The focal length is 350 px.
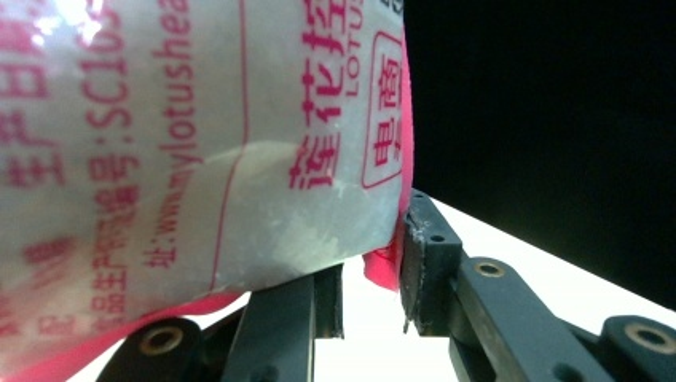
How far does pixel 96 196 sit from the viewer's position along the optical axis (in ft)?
0.141

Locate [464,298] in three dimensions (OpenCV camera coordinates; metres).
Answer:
(0.026, 0.022, 0.070)

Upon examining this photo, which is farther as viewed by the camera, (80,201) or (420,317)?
(420,317)

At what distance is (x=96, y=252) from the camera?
4.7 centimetres

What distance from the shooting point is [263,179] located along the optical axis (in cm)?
5.5

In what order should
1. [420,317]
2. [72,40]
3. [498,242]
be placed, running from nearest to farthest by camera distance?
[72,40], [420,317], [498,242]

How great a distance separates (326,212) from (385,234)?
21mm

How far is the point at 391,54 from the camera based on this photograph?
6.2 centimetres

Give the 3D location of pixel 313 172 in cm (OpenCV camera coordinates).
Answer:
(-0.4, -0.3, 6.0)

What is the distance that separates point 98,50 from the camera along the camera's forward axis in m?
0.037

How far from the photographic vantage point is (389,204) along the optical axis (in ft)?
0.256

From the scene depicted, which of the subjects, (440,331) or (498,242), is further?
(498,242)

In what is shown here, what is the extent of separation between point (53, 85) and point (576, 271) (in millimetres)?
347

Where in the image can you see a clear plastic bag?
[184,144]

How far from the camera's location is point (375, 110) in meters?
0.064

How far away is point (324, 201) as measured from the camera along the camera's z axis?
65mm

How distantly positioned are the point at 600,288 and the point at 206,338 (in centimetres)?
31.4

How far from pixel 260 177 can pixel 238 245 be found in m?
0.013
